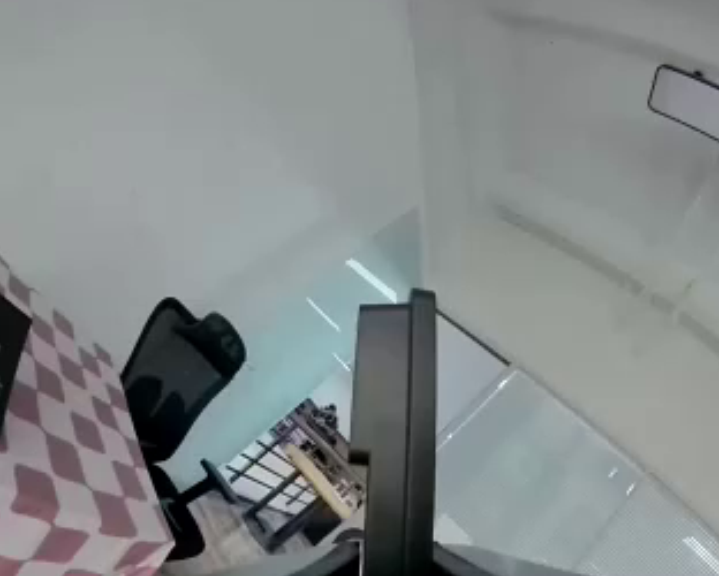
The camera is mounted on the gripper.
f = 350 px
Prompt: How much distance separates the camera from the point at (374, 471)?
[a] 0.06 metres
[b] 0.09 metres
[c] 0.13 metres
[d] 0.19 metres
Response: [b] 0.09 metres

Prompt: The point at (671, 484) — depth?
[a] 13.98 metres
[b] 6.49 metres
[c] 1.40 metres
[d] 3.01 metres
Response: [c] 1.40 metres

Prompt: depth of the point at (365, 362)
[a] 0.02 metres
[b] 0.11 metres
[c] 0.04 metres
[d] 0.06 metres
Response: [b] 0.11 metres

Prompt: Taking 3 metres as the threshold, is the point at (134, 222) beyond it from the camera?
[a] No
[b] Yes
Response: [a] No

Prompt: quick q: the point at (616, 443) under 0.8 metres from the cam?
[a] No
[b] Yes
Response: [a] No

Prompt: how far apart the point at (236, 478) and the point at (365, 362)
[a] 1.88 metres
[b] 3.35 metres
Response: [b] 3.35 metres

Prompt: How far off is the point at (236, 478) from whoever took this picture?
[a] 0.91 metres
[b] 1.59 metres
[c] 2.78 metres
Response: [c] 2.78 metres

